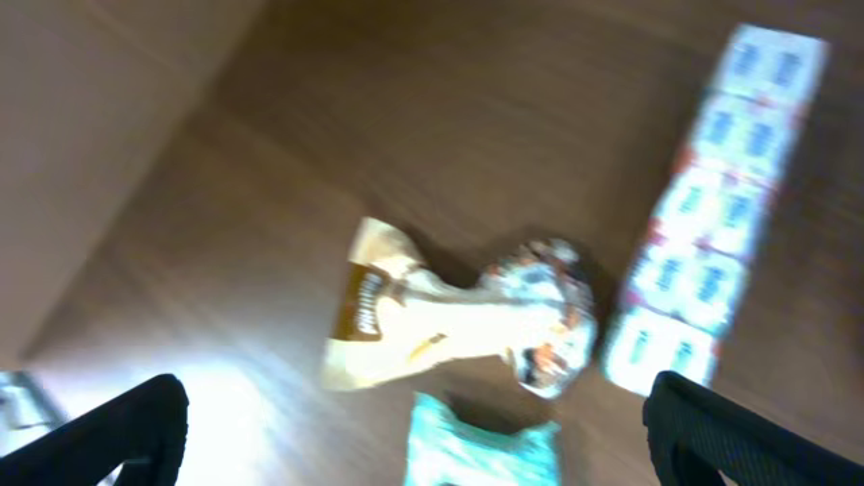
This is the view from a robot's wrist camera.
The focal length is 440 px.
gripper tip distance to the snack bag located at (415, 323) ... 268 millimeters.
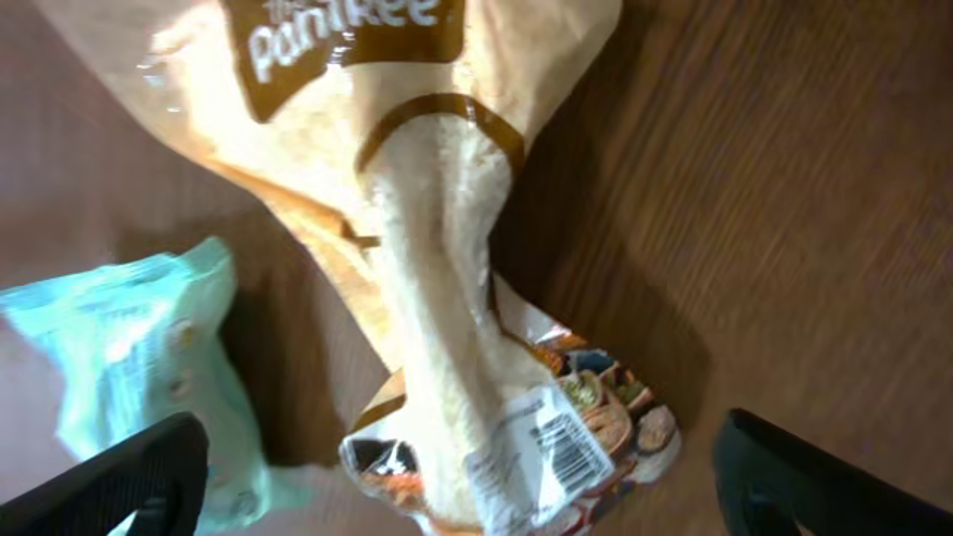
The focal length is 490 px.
gripper tip distance to the snack bag located at (365, 106) ... 79 millimeters.
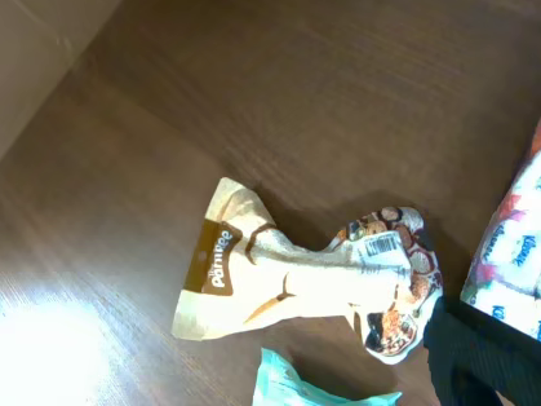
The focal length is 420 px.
gripper tip distance to the tan snack bag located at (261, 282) ... 273 millimeters.
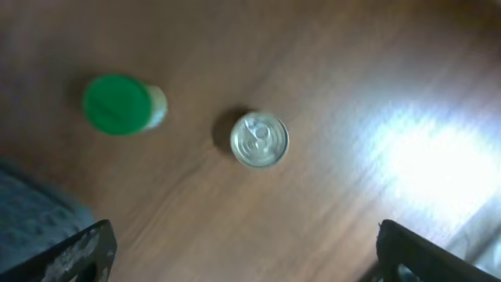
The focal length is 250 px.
gripper tip distance to the green-lidded jar located at (124, 103) ... 236 millimeters.
